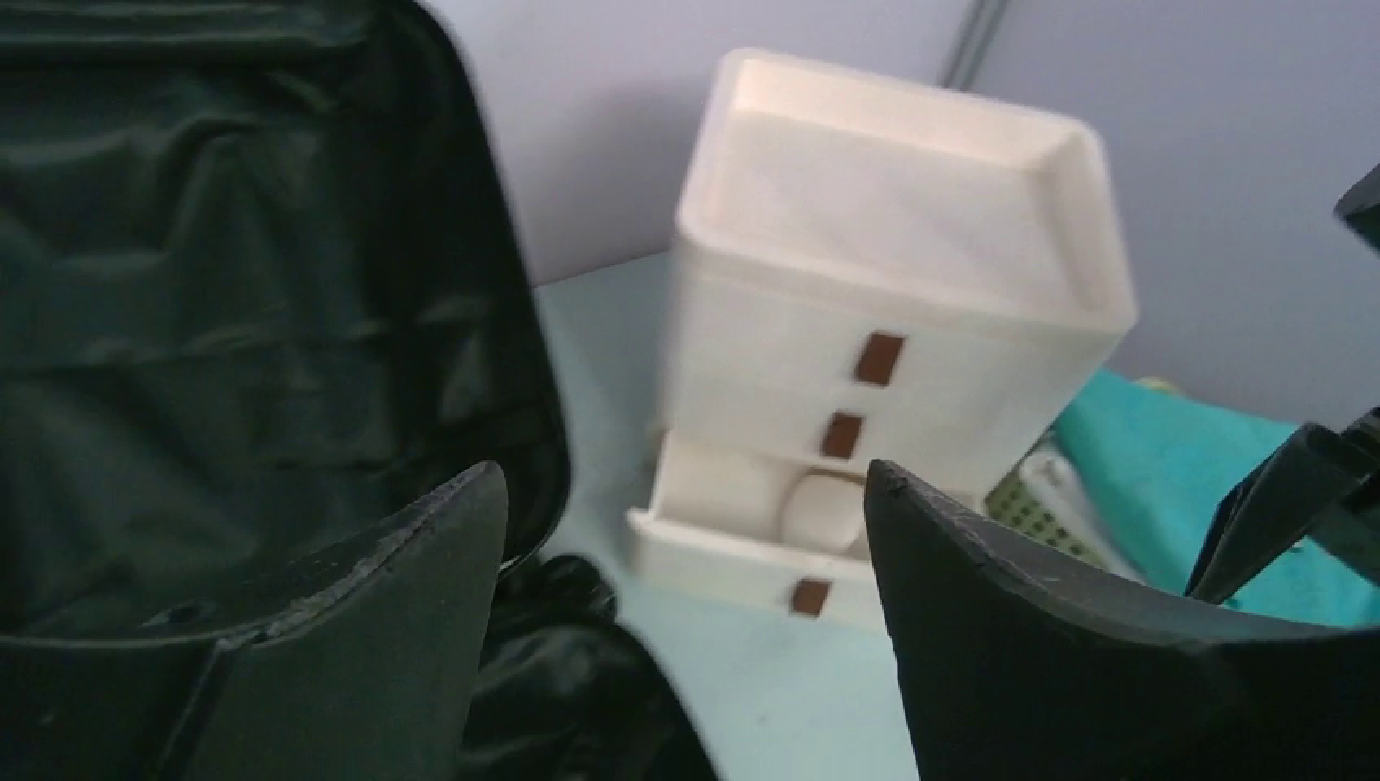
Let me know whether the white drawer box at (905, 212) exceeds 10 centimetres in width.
yes

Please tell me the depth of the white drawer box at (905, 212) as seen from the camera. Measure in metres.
0.45 metres

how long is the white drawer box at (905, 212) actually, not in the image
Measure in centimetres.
39 centimetres

